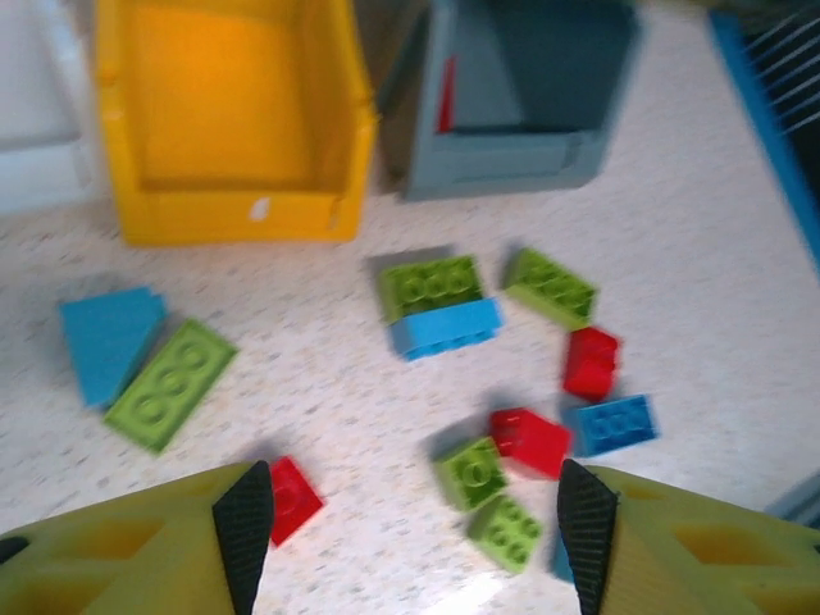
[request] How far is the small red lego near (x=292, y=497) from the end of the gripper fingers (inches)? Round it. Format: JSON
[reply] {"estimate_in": 7}
